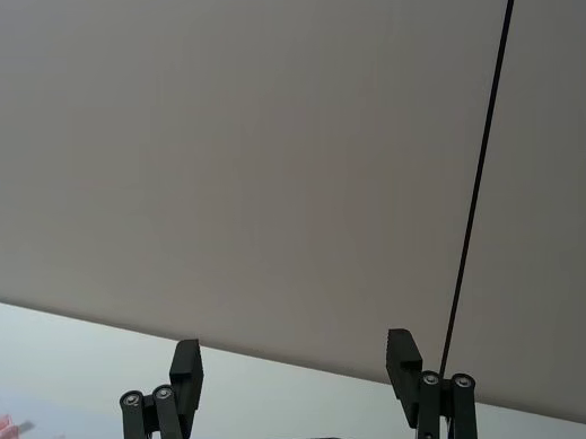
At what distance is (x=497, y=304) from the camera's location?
38.2 centimetres

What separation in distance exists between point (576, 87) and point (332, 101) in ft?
0.566

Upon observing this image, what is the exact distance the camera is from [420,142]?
1.172ft

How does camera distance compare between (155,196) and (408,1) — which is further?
(155,196)

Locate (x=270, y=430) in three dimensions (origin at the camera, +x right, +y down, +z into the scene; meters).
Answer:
(-0.020, 0.188, 0.388)

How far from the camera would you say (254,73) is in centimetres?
38.0

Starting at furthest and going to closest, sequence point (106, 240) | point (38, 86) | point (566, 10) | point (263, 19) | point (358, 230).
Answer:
point (106, 240) > point (38, 86) > point (358, 230) > point (263, 19) > point (566, 10)

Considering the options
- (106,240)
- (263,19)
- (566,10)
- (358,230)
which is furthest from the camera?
(106,240)

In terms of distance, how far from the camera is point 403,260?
395 mm

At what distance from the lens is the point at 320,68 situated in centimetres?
36.2

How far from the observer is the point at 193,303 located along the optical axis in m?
0.491

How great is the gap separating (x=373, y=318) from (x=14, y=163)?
1.430 feet

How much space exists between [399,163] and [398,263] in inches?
3.58

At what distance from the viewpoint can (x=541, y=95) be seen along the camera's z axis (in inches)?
12.59

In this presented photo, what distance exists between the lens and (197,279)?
0.478m

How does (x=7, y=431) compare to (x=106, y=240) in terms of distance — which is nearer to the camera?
(x=7, y=431)

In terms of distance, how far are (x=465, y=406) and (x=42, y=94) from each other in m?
0.488

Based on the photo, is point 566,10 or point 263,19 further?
point 263,19

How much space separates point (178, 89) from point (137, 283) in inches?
9.07

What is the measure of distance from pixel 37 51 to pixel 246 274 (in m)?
0.306

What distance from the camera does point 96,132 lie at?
1.484 ft

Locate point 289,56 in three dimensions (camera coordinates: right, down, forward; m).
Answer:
(-0.003, -0.132, 0.367)

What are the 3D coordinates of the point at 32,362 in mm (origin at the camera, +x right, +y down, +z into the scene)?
(-278, 153, 460)
